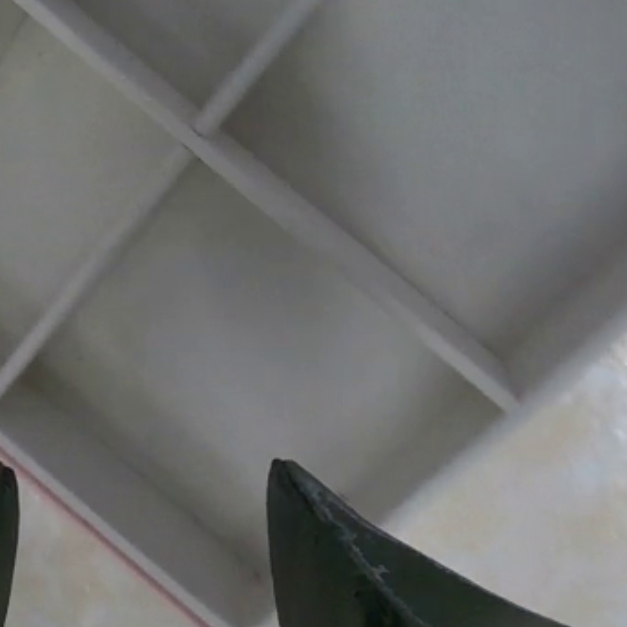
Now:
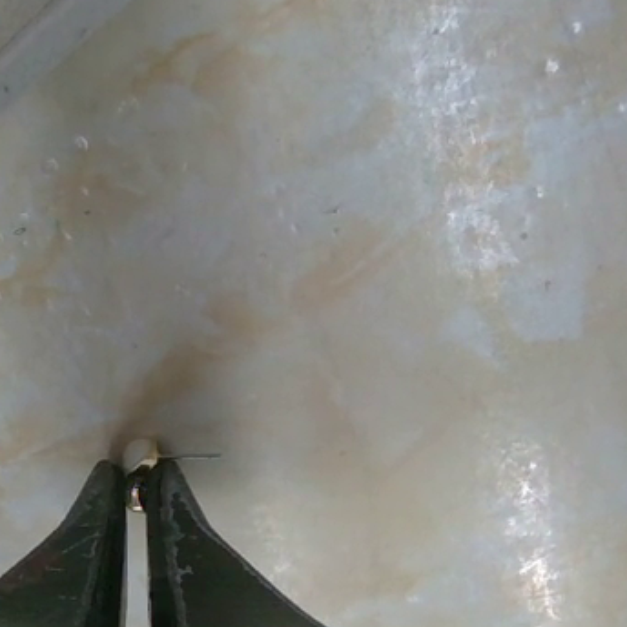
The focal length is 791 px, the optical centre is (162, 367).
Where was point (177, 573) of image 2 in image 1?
on the gripper
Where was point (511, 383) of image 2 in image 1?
out of view
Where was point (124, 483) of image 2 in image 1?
on the gripper
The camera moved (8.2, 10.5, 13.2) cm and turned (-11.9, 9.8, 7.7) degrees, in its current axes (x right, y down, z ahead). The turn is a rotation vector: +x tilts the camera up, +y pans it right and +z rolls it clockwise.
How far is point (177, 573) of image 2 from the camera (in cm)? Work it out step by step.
In image 1: it moves with the camera, so can't triangulate
Depth: about 9.1 cm
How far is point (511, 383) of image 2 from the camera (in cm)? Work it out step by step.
In image 1: out of view, so can't triangulate
Depth: about 13.5 cm
